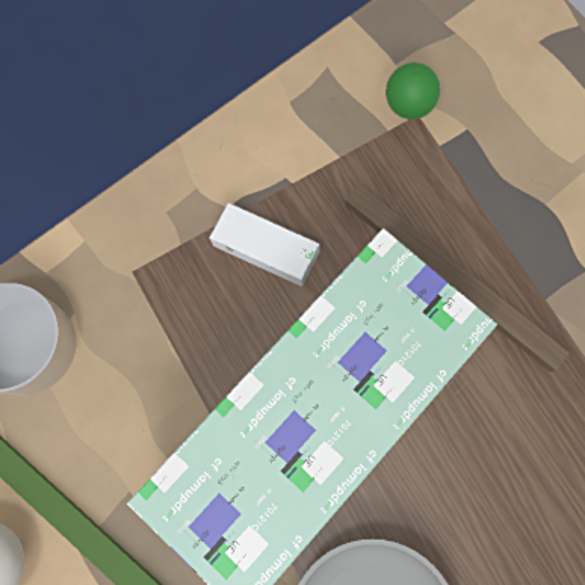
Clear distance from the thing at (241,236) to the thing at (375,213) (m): 0.039
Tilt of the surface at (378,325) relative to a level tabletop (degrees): 0
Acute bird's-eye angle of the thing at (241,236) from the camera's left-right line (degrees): 26
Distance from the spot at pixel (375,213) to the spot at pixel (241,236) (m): 0.097
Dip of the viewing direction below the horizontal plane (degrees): 75
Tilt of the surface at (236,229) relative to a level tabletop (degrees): 0
